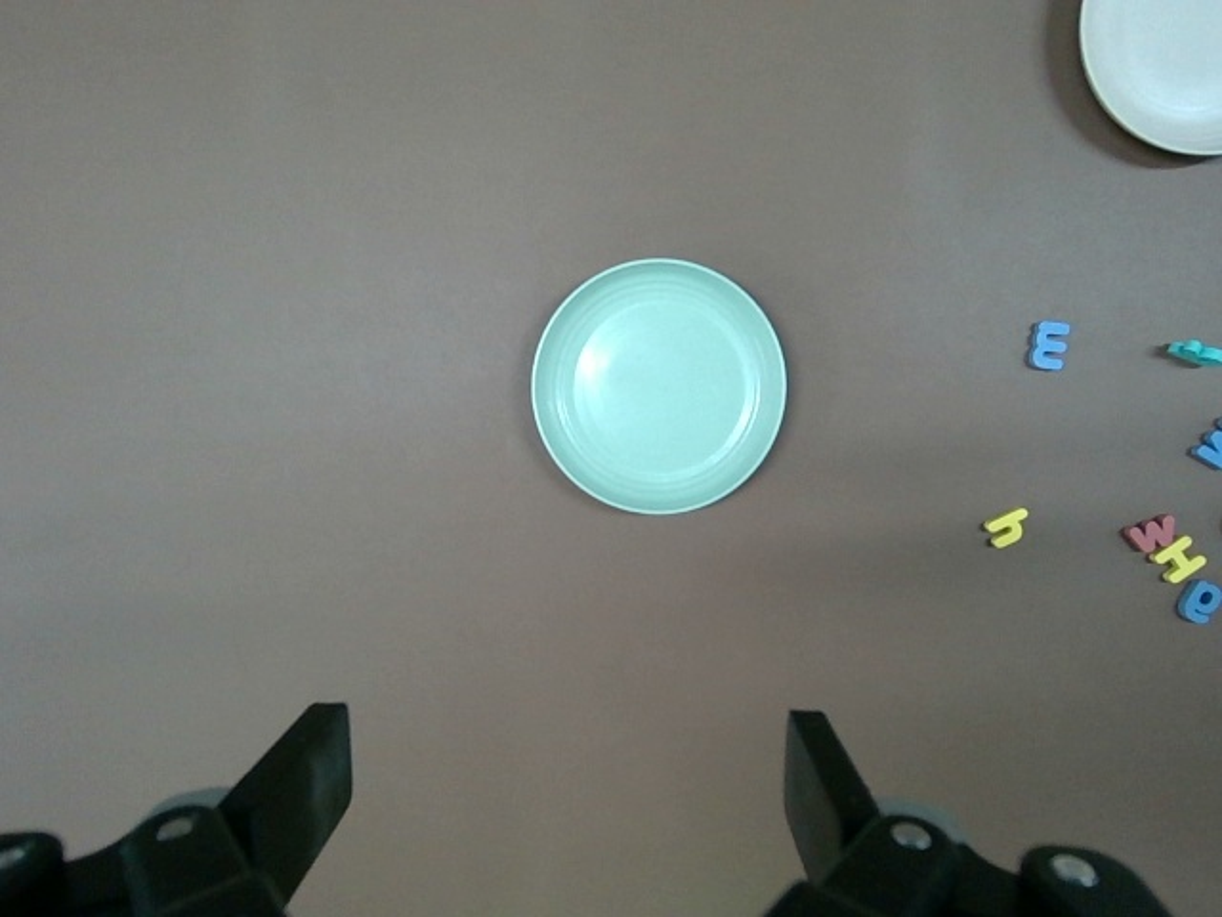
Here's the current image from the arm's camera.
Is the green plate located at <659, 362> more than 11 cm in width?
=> Yes.
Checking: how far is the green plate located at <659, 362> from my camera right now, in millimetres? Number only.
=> 599
